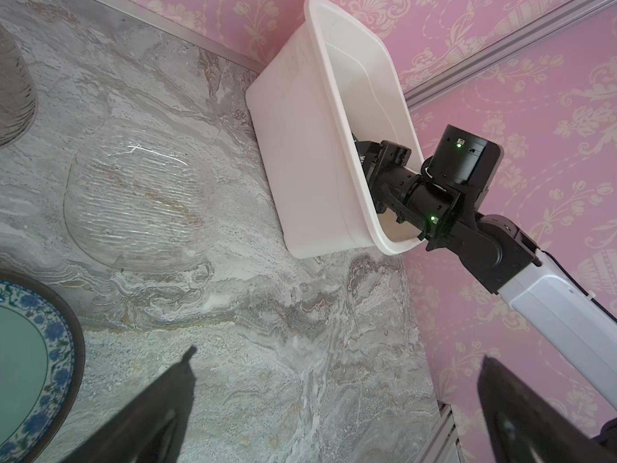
[request] As pictured, is the teal patterned plate at column 0, row 329 to the left or the right of the gripper fingers?
[reply] left
[request] Horizontal position check: is the teal patterned plate at column 0, row 329 right or left of the white plastic bin at column 326, row 92 in the image?
[reply] left
[request] camera-relative depth of the teal patterned plate at column 0, row 329 versus the white plastic bin at column 326, row 92: farther or closer?
[reply] closer
